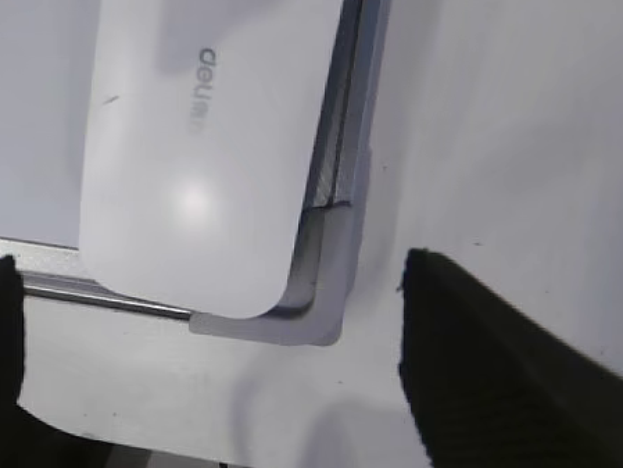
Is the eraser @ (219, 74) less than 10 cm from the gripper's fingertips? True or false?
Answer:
True.
